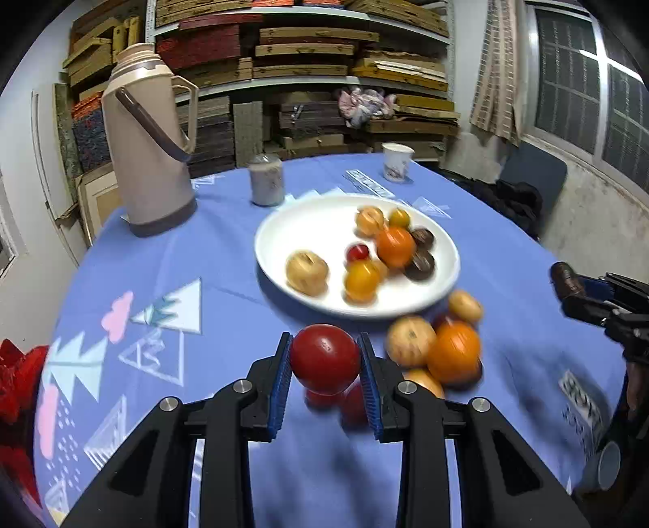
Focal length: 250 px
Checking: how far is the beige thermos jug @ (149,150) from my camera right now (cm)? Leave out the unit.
30.2
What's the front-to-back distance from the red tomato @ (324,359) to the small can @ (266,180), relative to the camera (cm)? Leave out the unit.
31.8
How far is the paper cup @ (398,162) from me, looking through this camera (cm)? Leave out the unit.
52.2
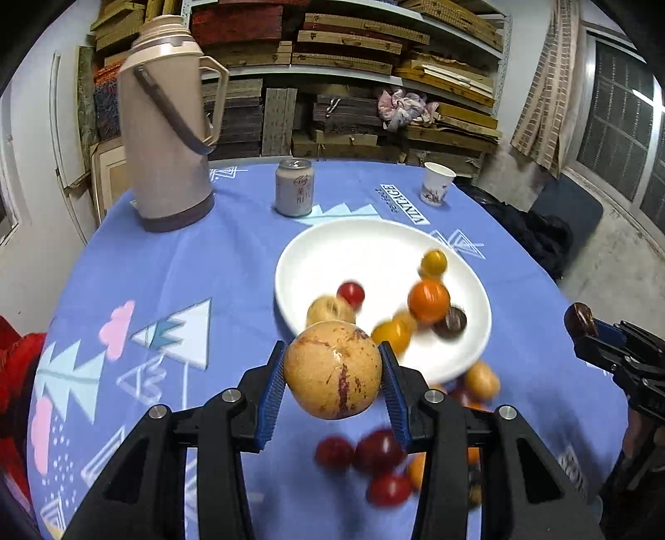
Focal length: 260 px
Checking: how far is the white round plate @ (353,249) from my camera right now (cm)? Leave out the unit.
35.6
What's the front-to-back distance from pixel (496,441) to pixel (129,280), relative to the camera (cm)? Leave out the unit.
22.8
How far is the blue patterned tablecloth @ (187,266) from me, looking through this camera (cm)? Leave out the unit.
31.4
